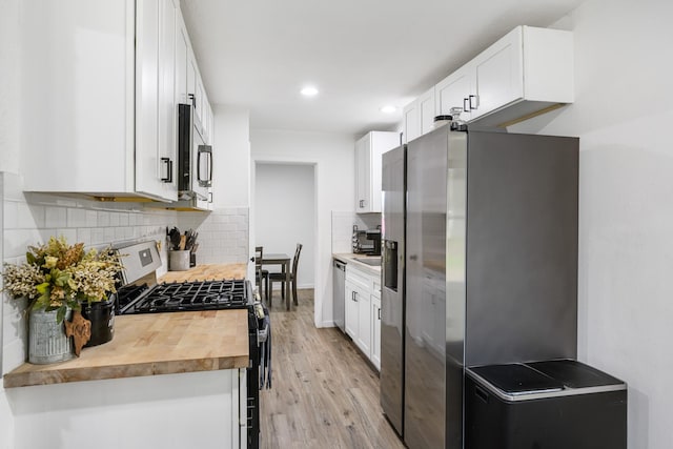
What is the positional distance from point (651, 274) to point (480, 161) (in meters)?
0.81

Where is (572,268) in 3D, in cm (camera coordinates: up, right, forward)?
(-21, 113, 186)

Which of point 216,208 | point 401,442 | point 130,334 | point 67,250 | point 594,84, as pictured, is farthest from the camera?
point 216,208

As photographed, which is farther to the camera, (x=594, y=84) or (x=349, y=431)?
(x=349, y=431)

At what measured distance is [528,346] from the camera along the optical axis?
1804mm

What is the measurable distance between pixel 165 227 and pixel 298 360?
1.66 metres

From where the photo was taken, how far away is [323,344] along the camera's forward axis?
4.06 metres

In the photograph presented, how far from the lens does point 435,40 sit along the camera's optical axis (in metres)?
2.29

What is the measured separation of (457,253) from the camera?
173 centimetres

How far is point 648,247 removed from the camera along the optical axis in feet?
5.14

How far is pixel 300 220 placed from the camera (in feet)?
23.8

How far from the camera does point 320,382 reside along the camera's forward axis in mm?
3107

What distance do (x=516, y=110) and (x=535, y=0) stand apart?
0.52 metres

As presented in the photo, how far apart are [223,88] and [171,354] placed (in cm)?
250

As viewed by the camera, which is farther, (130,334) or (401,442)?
(401,442)

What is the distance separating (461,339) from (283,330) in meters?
3.14

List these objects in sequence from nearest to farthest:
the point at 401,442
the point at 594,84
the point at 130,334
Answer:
the point at 130,334
the point at 594,84
the point at 401,442

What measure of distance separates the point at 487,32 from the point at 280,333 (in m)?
3.55

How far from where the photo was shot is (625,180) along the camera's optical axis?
1.66 metres

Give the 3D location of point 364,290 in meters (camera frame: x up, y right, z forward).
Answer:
(-0.59, 0.25, 3.46)

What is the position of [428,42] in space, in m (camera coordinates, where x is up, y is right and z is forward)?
(1.09, 0.55, 2.32)

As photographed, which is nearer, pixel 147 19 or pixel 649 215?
pixel 147 19

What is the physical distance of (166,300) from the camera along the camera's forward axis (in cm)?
191
